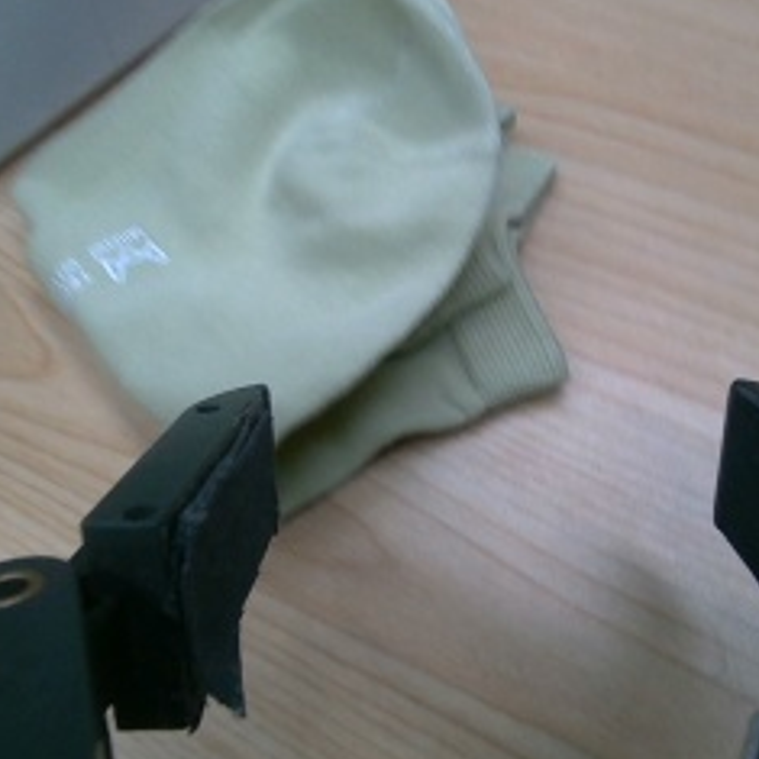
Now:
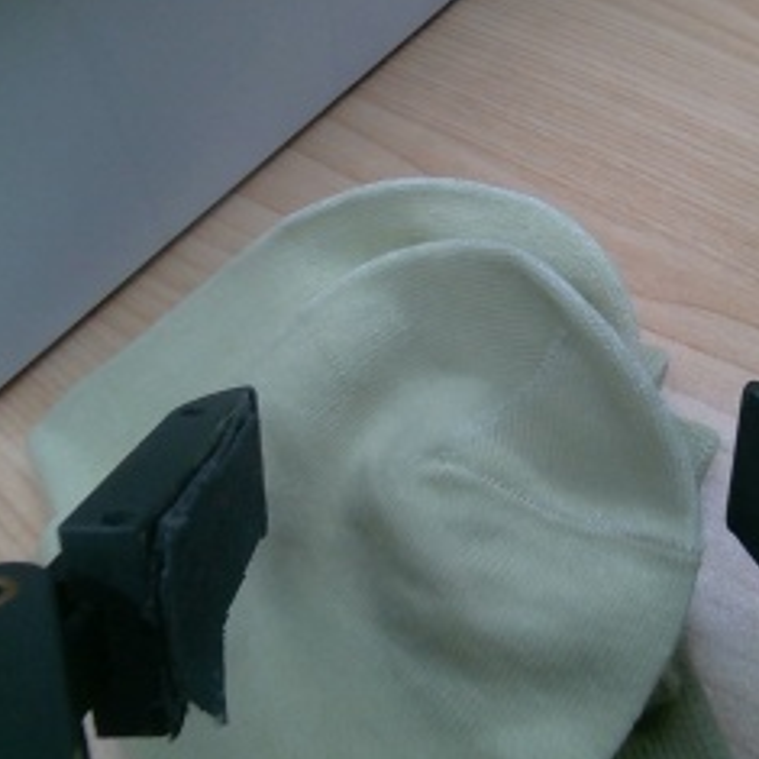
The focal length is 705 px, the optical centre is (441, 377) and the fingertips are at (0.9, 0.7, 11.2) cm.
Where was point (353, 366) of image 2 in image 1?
[263, 94]
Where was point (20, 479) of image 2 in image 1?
[9, 234]
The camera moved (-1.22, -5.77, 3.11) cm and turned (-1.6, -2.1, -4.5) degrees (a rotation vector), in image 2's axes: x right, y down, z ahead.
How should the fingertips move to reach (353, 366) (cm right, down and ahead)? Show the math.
Same point in image 1: (263, 94)
Lens distortion: small
Without the rotation = (263, 94) rotated by (1.6, 2.1, 4.5) degrees = (312, 61)
Shift in y = 61 - 366 = -305 px
Pixels from centre = 61 - 377 = -316 px
Depth = (focal length * move down - pixels from centre * move ahead) / shift = (705 * (-5.77) - (-316) * 3.11) / (-305) = (-4067.85 - (-982.76)) / (-305) = -3085.09 / (-305) = 10.1 cm
Right of the camera = (x - centre x) * depth / focal length = (353 - 441) * 10.1 / 705 = -1.3 cm
Down from the camera = (y - centre y) * depth / focal length = (366 - 377) * 10.1 / 705 = -0.2 cm
From the fingertips = (right, down, depth) - fingertips = (-1.3, -0.2, 10.1) - (0.9, 0.7, 11.2) = (-2.2, -0.9, -1.1) cm
If I closed now, would that point be between the fingertips? maybe
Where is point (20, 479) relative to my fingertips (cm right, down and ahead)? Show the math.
Same point in image 1: (9, 234)
Lens distortion: small
Without the rotation = (9, 234) rotated by (1.6, 2.1, 4.5) degrees = (54, 185)
Shift in y = 185 - 479 = -294 px
Pixels from centre = 185 - 377 = -192 px
Depth = (focal length * move down - pixels from centre * move ahead) / shift = (705 * (-5.77) - (-192) * 3.11) / (-294) = (-4067.85 - (-597.12)) / (-294) = -3470.73 / (-294) = 11.8 cm
Right of the camera = (x - centre x) * depth / focal length = (20 - 441) * 11.8 / 705 = -7.0 cm
Down from the camera = (y - centre y) * depth / focal length = (479 - 377) * 11.8 / 705 = 1.7 cm
From the fingertips = (right, down, depth) - fingertips = (-7.0, 1.7, 11.8) - (0.9, 0.7, 11.2) = (-7.9, 1.0, 0.6) cm
If I closed now, would that point be between the fingertips? no
